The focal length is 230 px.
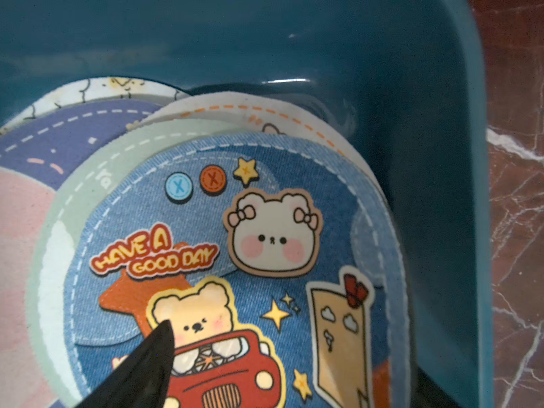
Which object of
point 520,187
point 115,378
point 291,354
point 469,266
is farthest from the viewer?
point 520,187

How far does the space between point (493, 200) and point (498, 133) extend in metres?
0.047

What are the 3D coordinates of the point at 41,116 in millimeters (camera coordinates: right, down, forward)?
(-127, -45, 121)

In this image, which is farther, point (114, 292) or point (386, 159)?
point (386, 159)

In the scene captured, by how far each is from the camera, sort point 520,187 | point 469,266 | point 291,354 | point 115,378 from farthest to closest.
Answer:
point 520,187
point 291,354
point 469,266
point 115,378

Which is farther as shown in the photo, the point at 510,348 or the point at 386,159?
the point at 510,348

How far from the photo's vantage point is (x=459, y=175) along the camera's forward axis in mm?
96

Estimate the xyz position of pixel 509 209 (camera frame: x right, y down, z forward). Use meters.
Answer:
(0.185, 0.004, 0.185)

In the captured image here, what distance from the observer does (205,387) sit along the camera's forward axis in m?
0.124

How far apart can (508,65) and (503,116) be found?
0.034 m

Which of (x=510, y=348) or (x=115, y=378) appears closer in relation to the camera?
(x=115, y=378)

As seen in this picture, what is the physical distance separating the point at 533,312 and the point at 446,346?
0.156 metres

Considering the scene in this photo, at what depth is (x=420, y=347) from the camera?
135 mm

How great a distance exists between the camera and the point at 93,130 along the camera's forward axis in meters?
0.120

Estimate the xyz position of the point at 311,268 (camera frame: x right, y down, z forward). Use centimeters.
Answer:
(1.9, 2.9, 11.2)

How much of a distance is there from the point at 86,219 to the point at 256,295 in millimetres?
94

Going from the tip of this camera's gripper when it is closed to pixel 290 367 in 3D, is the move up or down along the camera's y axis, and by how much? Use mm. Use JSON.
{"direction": "down", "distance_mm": 29}

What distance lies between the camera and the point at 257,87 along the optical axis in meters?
0.136

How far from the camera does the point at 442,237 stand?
0.110m

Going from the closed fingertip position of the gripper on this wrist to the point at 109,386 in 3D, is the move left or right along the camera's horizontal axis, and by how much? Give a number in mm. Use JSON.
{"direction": "left", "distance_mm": 43}

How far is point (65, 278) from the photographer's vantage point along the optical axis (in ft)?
0.374

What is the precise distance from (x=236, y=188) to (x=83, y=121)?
0.296 feet

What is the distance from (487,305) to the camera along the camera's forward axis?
9.9 cm

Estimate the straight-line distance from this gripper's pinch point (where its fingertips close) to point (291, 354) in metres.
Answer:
0.036

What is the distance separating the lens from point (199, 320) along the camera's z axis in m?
0.121

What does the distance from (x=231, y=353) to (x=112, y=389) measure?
0.071 meters

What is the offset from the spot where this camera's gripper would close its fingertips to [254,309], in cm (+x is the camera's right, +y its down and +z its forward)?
(-0.7, 0.3, 2.7)
